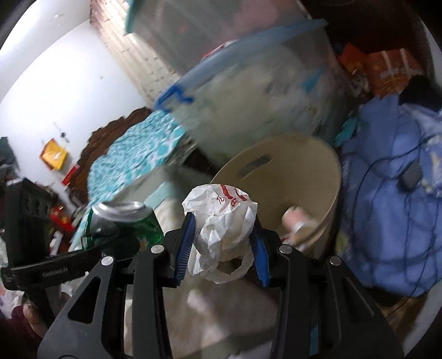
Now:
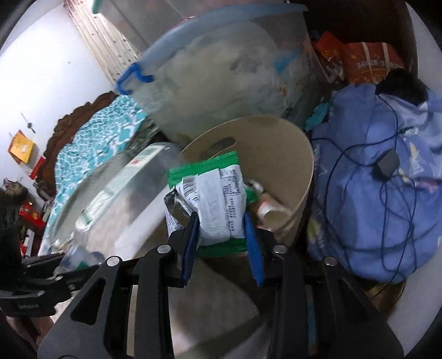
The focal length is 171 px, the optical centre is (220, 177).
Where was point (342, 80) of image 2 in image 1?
[367, 93]
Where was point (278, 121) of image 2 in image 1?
[309, 139]
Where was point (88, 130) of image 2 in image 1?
[123, 143]
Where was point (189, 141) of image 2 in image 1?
[227, 159]
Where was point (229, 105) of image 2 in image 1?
[265, 125]
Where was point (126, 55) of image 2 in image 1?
[158, 72]
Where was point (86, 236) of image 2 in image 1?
hidden
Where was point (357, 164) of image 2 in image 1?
[383, 177]
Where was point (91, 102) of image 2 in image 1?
[125, 117]
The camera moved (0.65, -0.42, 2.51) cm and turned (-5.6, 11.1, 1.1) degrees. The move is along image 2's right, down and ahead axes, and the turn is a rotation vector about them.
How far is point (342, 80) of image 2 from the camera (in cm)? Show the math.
Match in image 1: (367, 93)
Lens distortion: too large to triangulate
Depth by eye: about 54.7 cm
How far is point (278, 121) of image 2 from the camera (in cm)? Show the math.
Match in image 1: (309, 139)
Lens distortion: too large to triangulate
Depth by eye: about 22.3 cm
